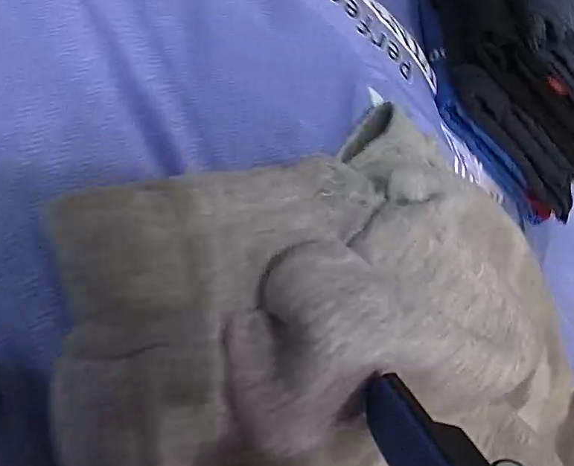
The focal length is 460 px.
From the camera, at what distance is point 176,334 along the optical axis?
0.118 m

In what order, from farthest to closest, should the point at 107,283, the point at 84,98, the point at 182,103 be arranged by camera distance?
the point at 182,103 → the point at 84,98 → the point at 107,283

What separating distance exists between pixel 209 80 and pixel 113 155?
0.066 meters

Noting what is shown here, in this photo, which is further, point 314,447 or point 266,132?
point 266,132

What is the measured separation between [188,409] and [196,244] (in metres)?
0.047

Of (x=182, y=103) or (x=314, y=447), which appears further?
(x=182, y=103)

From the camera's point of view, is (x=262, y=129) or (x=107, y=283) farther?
(x=262, y=129)

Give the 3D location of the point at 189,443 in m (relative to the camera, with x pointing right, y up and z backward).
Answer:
(-0.023, -0.055, -0.108)

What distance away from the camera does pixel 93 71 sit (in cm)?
15.1

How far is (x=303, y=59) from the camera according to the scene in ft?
0.798

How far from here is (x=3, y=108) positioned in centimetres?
12.3

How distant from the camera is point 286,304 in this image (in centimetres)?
13.1

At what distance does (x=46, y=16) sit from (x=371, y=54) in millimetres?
212

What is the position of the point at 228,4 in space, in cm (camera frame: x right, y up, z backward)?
(-2.5, 11.9, -21.7)

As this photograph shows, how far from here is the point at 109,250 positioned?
0.121 m

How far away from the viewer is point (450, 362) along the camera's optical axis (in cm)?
14.2

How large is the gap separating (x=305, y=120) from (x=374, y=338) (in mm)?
133

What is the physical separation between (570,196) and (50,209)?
0.488 meters

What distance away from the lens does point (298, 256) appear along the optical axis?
0.462 ft

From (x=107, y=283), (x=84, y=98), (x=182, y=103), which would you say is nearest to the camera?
(x=107, y=283)

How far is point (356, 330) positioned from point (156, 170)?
0.088 m

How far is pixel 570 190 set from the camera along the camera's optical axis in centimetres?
42.1

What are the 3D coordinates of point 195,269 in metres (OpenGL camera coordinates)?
(-0.026, -0.010, -0.128)
